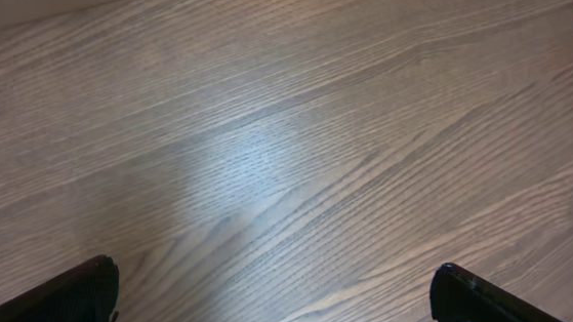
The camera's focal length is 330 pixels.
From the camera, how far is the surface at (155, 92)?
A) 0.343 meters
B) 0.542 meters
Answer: A
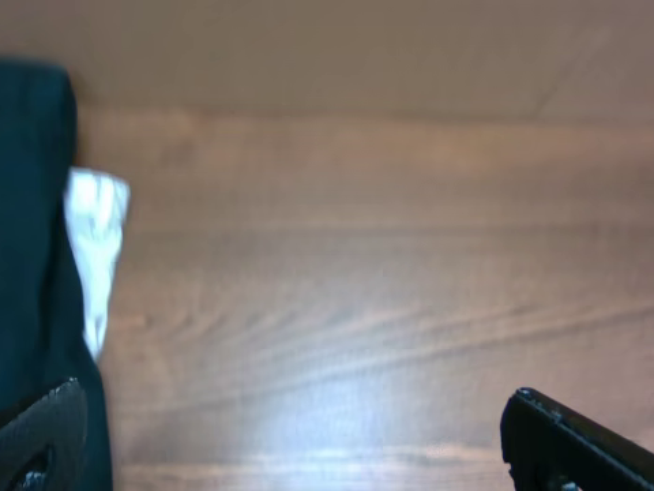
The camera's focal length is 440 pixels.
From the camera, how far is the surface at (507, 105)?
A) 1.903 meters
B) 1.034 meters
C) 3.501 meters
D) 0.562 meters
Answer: D
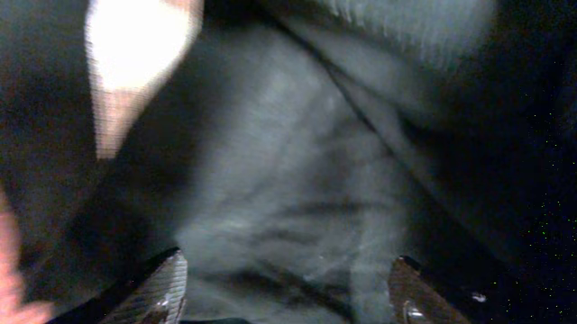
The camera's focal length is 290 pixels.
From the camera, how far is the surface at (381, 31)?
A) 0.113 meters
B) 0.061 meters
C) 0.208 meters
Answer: A
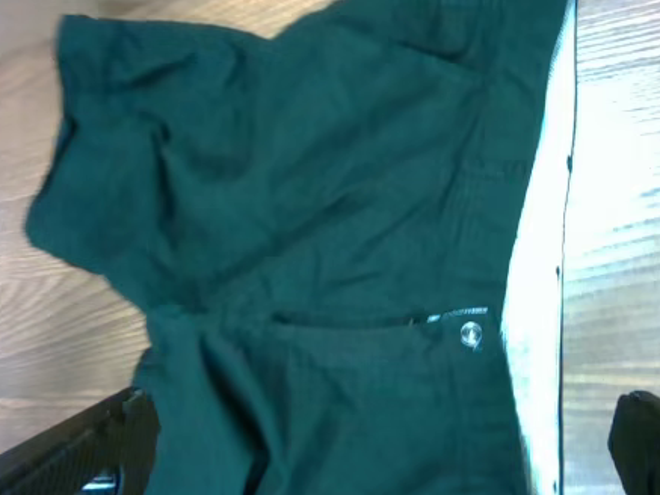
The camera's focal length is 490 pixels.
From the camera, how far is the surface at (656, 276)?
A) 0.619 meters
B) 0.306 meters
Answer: B
